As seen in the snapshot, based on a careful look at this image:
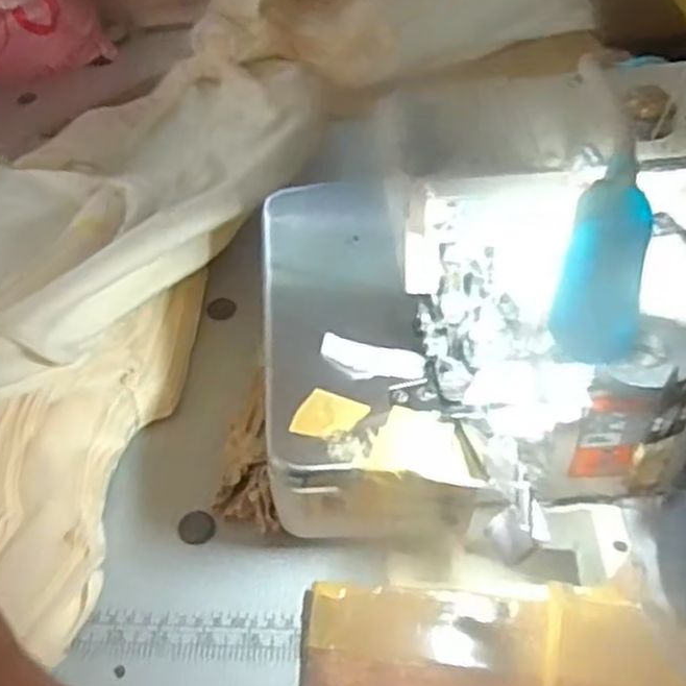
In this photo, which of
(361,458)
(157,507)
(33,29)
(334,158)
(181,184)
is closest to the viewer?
(361,458)

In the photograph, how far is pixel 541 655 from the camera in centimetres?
43.5

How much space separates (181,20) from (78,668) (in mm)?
759

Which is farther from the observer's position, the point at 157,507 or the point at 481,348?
the point at 157,507

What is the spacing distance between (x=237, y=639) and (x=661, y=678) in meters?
0.21

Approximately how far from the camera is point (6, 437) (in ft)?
1.45

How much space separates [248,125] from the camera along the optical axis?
2.289 feet

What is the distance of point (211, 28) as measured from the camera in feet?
2.68

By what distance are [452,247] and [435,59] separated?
1.587 feet

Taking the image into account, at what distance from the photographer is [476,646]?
0.44 meters

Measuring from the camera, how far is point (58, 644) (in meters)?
0.43

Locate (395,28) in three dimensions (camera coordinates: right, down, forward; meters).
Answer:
(0.053, -0.333, 0.848)

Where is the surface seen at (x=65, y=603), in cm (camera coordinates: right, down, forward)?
(-15.4, 14.3, 43.2)

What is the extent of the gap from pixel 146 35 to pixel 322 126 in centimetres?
33.2

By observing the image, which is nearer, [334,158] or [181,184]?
[181,184]

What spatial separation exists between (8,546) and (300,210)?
27.5 centimetres

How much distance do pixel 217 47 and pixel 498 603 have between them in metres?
0.61

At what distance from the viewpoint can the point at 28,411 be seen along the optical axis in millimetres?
451

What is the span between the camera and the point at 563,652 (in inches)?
17.15

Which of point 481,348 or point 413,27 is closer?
point 481,348

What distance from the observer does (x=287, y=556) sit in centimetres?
47.7

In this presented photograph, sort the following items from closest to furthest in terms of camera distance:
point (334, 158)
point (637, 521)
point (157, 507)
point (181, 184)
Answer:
point (637, 521) → point (157, 507) → point (181, 184) → point (334, 158)

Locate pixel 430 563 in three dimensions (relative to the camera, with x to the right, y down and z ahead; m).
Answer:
(0.048, 0.129, 0.488)
